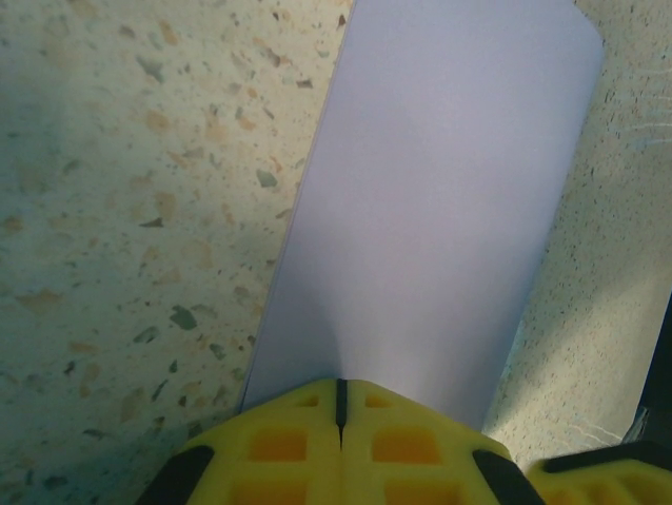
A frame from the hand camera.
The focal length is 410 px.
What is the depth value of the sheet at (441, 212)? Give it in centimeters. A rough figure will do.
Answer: 11 centimeters
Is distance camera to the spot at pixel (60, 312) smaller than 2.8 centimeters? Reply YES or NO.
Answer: NO
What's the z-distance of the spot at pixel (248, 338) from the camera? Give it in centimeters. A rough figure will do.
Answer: 7 centimeters
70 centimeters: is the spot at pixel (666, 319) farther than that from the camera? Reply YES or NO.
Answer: NO
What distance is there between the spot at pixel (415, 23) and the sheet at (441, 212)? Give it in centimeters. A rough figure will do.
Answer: 5 centimeters
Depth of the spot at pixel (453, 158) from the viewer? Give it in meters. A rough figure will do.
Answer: 0.11 meters
